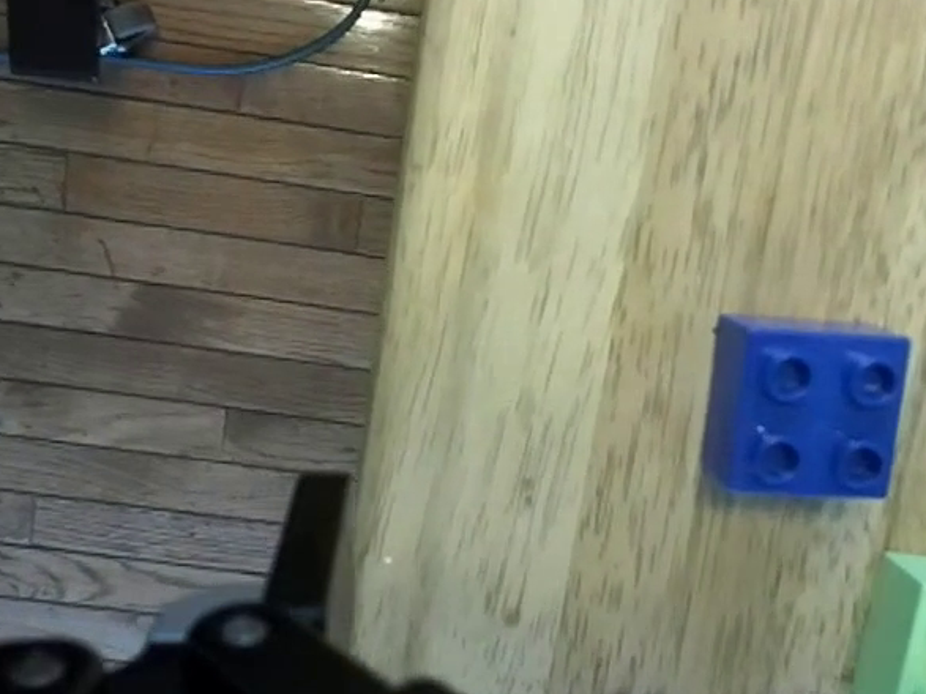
**Question:** Determine the physical width of the blue lego block seen at (803, 377).
**Answer:** About 35 mm

